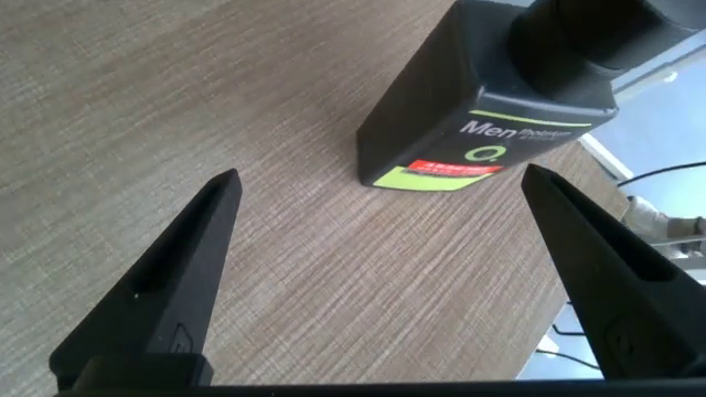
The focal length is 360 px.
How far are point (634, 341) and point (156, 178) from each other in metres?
0.181

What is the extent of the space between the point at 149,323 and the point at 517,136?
12.5 centimetres

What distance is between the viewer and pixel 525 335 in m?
0.206

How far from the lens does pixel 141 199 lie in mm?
163

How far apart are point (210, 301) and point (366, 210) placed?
11.2cm

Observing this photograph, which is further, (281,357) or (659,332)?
(281,357)

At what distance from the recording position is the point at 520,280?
21.4 centimetres

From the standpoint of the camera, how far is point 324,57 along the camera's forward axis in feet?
0.696

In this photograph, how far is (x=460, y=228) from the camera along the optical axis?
210mm

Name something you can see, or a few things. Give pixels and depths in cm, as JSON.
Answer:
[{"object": "dark bottle", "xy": [474, 89], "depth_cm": 10.7}]

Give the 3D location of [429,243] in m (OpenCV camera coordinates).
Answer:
(0.043, 0.026, 0.202)

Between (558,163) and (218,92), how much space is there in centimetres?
22.0

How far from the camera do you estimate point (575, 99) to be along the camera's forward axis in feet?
0.372

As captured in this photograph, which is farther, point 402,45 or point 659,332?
point 402,45

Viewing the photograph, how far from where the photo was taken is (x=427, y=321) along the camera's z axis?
190mm

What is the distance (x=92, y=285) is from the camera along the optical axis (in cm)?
14.8

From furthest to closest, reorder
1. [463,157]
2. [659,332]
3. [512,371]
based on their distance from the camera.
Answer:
[512,371] → [463,157] → [659,332]

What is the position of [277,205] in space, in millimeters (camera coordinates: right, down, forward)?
(-38, 4, 182)
